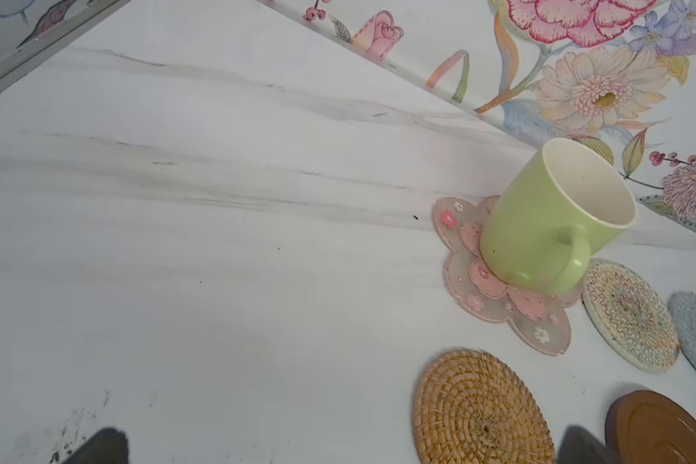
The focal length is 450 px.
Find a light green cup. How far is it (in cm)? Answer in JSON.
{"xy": [567, 206], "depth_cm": 30.8}
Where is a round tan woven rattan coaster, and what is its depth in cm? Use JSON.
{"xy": [483, 439], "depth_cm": 29.2}
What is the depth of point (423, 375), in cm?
30.6
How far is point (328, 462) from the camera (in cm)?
25.6
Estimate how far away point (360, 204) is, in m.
0.383
